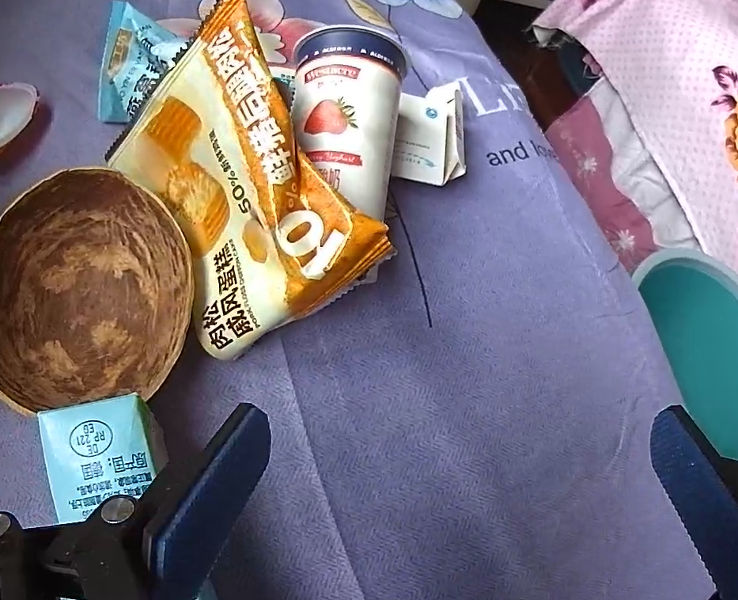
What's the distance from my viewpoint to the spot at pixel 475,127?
About 12.0 inches.
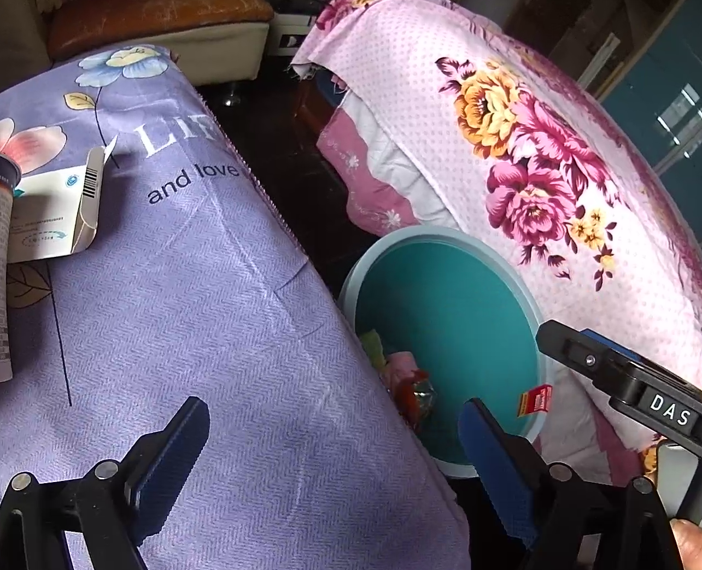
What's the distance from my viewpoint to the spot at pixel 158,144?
About 7.6 inches.
